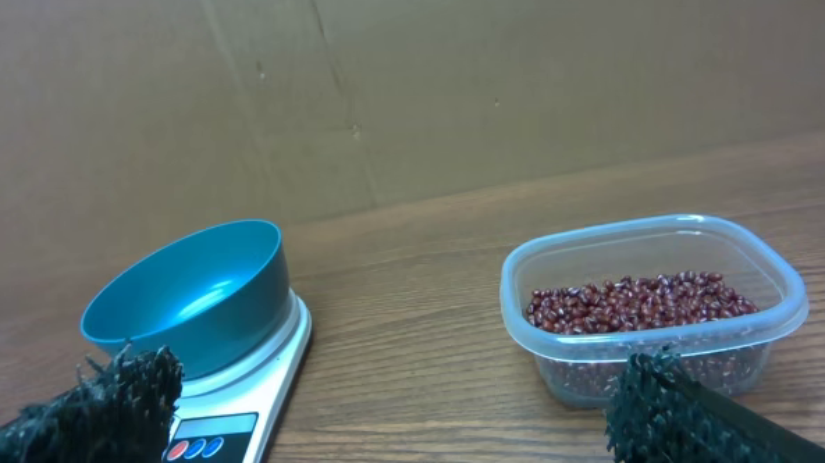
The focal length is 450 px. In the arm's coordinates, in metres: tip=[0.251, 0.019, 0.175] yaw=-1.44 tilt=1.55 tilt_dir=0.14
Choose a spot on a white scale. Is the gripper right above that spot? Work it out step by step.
White scale: pixel (231, 402)
Going straight down, the gripper lands: below the picture
Error right in the picture ≈ -0.179 m
Error up in the picture ≈ 0.173 m
Picture right, in the arm's axes = (cos(yaw), sin(yaw)) = (cos(-1.44), sin(-1.44)) = (0.130, -0.991)
Picture up, in the arm's axes = (-sin(yaw), cos(yaw)) = (0.991, 0.130)
Move = error right × picture right + error up × picture up = -0.179 × (0.130, -0.991) + 0.173 × (0.991, 0.130) = (0.148, 0.200) m
Goal = tip + move = (0.251, 0.019) + (0.148, 0.200) = (0.399, 0.219) m
Length of the move = √(0.148² + 0.200²) = 0.249 m
Lined up (within 0.02 m)? 0.249 ≥ 0.02, so no
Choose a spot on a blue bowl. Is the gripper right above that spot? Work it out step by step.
Blue bowl: pixel (185, 291)
Going straight down, the gripper lands: below the picture
Error right in the picture ≈ -0.258 m
Error up in the picture ≈ 0.292 m
Picture right, in the arm's axes = (cos(yaw), sin(yaw)) = (cos(-1.44), sin(-1.44)) = (0.130, -0.991)
Picture up, in the arm's axes = (-sin(yaw), cos(yaw)) = (0.991, 0.130)
Move = error right × picture right + error up × picture up = -0.258 × (0.130, -0.991) + 0.292 × (0.991, 0.130) = (0.256, 0.294) m
Goal = tip + move = (0.251, 0.019) + (0.256, 0.294) = (0.507, 0.313) m
Length of the move = √(0.256² + 0.294²) = 0.390 m
Lined up (within 0.02 m)? 0.390 ≥ 0.02, so no
